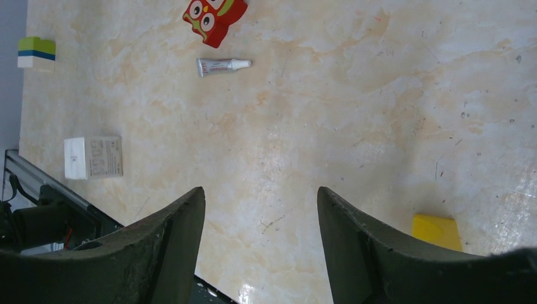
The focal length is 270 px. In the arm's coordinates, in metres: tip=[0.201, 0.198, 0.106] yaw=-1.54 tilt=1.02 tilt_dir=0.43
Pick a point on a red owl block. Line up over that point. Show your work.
Red owl block: at (211, 15)
Going straight down, the gripper lands at: (323, 181)
Error right in the picture ≈ -0.103 m
Error up in the picture ≈ 0.158 m
Picture right, in the arm's axes = (cos(yaw), sin(yaw)) = (cos(-1.54), sin(-1.54)) = (0.031, -1.000)
Picture up, in the arm's axes = (-sin(yaw), cos(yaw)) = (1.000, 0.031)
Move = error right × picture right + error up × picture up = -0.103 × (0.031, -1.000) + 0.158 × (1.000, 0.031) = (0.155, 0.108) m
Goal = tip + move = (0.201, 0.198) + (0.155, 0.108) = (0.356, 0.306) m
Distance to move = √(0.155² + 0.108²) = 0.189 m
Lined up already (within 0.02 m)? 0.189 ≥ 0.02, so no
